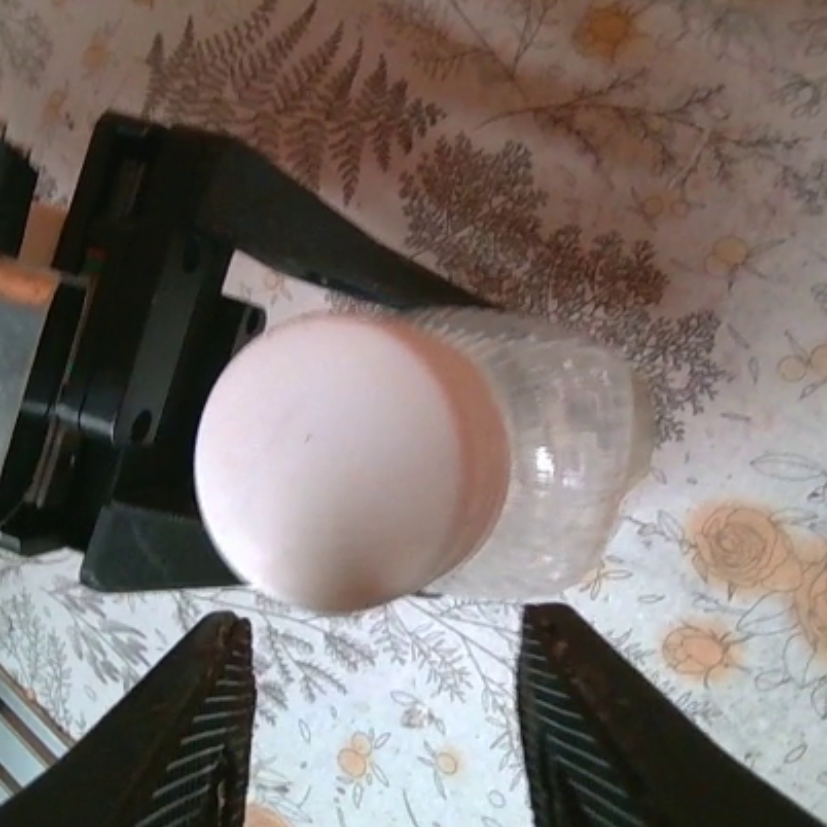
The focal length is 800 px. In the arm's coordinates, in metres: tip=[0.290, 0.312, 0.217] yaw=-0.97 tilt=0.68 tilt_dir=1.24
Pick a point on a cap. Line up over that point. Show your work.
Cap: pixel (348, 463)
Going straight down, the gripper lands at: (637, 494)
Error right in the picture ≈ -0.006 m
Error up in the picture ≈ 0.021 m
Picture right, in the arm's axes = (cos(yaw), sin(yaw)) = (cos(-0.97), sin(-0.97)) = (0.565, -0.825)
Picture up, in the arm's axes = (-sin(yaw), cos(yaw)) = (0.825, 0.565)
Move = error right · picture right + error up · picture up = -0.006 · (0.565, -0.825) + 0.021 · (0.825, 0.565) = (0.014, 0.017) m
New position = tip + move = (0.290, 0.312) + (0.014, 0.017) = (0.304, 0.329) m
Distance to move = √(0.014² + 0.017²) = 0.022 m
Lined up before the move (within 0.02 m)? 0.022 ≥ 0.02, so no
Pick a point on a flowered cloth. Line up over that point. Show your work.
Flowered cloth: pixel (778, 124)
Going straight down, the gripper lands at: (637, 494)
Error right in the picture ≈ 0.050 m
Error up in the picture ≈ 0.122 m
Picture right, in the arm's axes = (cos(yaw), sin(yaw)) = (cos(-0.97), sin(-0.97)) = (0.565, -0.825)
Picture up, in the arm's axes = (-sin(yaw), cos(yaw)) = (0.825, 0.565)
Move = error right · picture right + error up · picture up = 0.050 · (0.565, -0.825) + 0.122 · (0.825, 0.565) = (0.129, 0.028) m
New position = tip + move = (0.290, 0.312) + (0.129, 0.028) = (0.419, 0.340) m
Distance to move = √(0.129² + 0.028²) = 0.132 m
Lined up before the move (within 0.02 m)? 0.132 ≥ 0.02, so no
